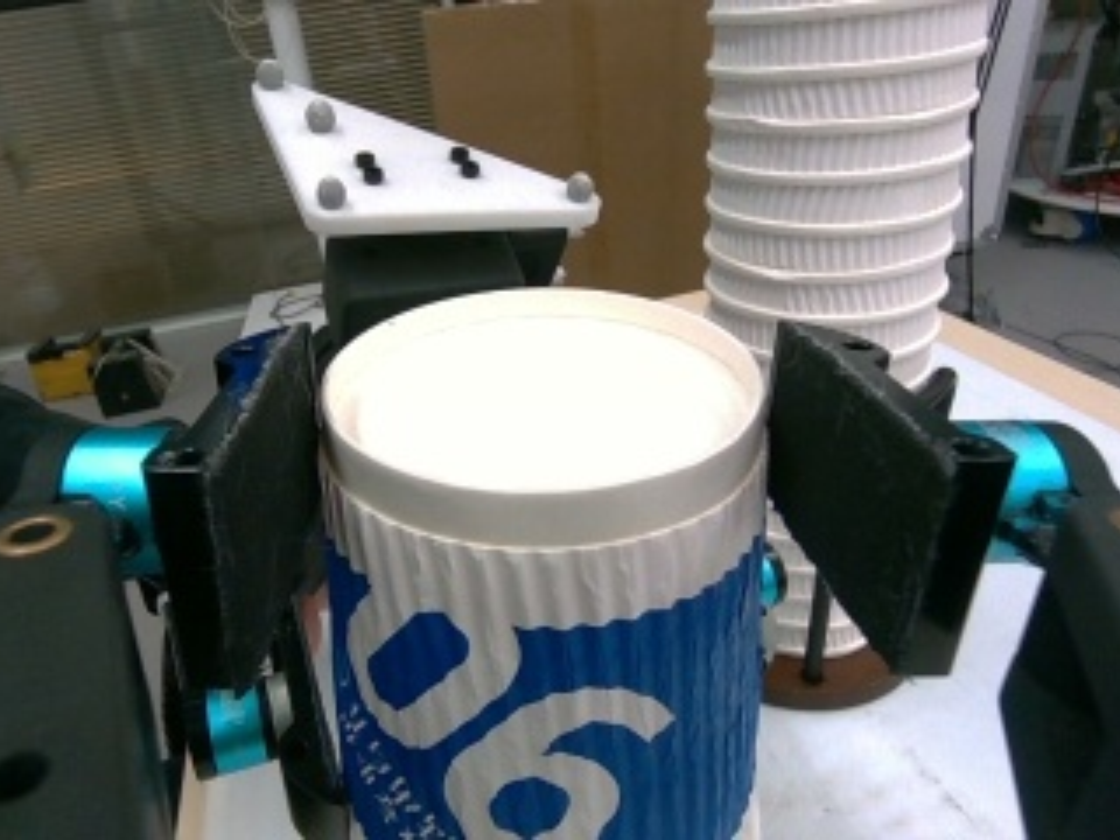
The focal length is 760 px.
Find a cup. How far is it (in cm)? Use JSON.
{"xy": [547, 614], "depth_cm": 8.3}
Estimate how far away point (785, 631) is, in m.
0.30
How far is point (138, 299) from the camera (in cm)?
261.9
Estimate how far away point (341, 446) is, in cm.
8.9
